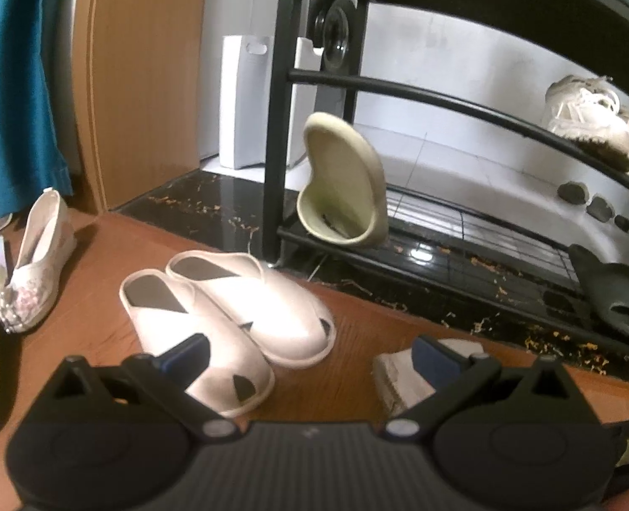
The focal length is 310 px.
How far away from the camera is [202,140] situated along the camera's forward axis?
0.783 metres

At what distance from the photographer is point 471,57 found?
1.212 metres

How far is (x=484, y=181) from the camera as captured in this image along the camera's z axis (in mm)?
1021

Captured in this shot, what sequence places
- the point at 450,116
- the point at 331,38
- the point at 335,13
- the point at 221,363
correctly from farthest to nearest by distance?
the point at 450,116 > the point at 331,38 > the point at 335,13 > the point at 221,363

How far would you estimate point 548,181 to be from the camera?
4.309 feet

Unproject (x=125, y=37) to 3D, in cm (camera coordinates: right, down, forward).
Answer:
(-34.3, -40.2, 38.3)

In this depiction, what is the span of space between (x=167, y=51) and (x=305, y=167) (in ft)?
1.563

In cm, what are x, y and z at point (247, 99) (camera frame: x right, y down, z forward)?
(-15.9, -37.3, 66.4)

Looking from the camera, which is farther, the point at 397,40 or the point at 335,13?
the point at 397,40

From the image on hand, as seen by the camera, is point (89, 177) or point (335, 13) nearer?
point (89, 177)

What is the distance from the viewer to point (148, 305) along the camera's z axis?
0.315m

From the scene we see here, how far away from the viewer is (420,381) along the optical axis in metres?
0.232

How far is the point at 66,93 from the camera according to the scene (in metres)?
0.378

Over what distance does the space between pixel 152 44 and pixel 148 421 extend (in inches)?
26.25

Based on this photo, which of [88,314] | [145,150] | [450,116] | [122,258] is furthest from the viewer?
[450,116]

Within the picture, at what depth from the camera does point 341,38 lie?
1.262 m

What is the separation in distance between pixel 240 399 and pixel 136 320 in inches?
5.08

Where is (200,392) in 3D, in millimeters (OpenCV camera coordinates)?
(-91, 109, 220)

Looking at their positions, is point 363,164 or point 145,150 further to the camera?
point 145,150

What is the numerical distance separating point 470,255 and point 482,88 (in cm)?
127.9

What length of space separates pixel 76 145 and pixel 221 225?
347mm

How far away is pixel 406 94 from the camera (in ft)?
0.873

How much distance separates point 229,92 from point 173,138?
17.5 cm
